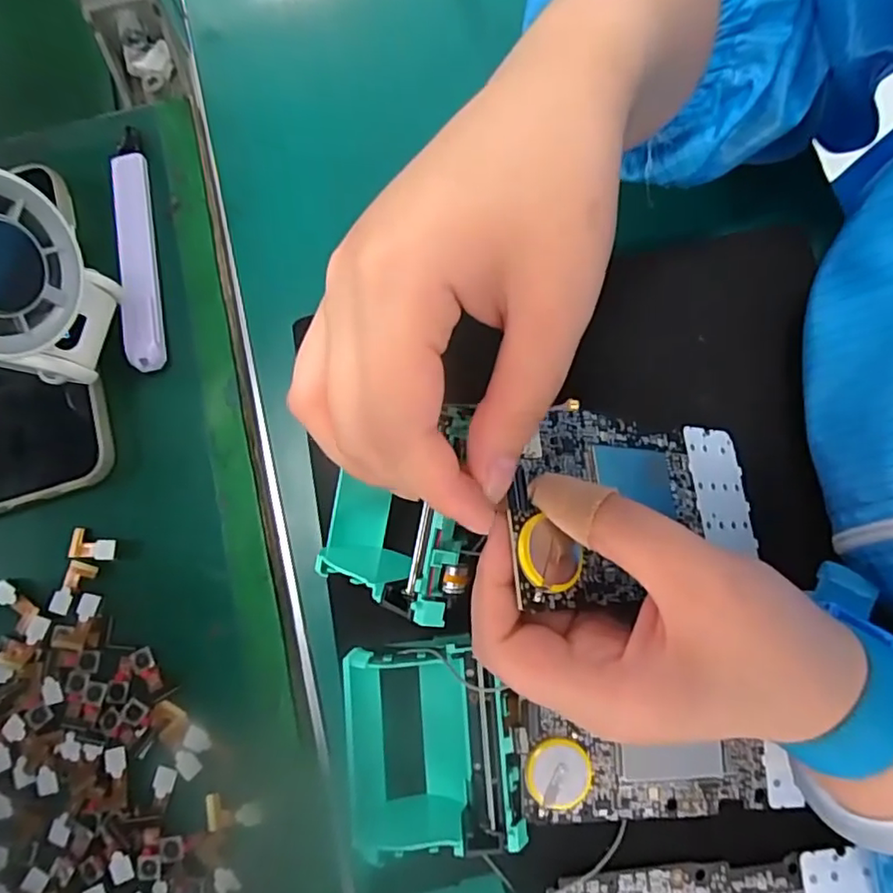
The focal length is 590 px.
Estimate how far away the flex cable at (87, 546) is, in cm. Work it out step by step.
Opposite edges: (69, 544), (117, 544)
Physical size ≈ 2.0 cm
Size in the image = 117 - 69 = 48 px
Depth = focal length × physical size / size in the image = 590 × 2.0 / 48 = 24.6 cm
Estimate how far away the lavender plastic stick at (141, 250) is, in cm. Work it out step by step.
Opposite edges: (127, 127), (151, 372)
Physical size ≈ 11.7 cm
Size in the image = √((151 - 127)² + (372 - 127)²) = 246 px
Depth = focal length × physical size / size in the image = 590 × 11.7 / 246 = 28.1 cm
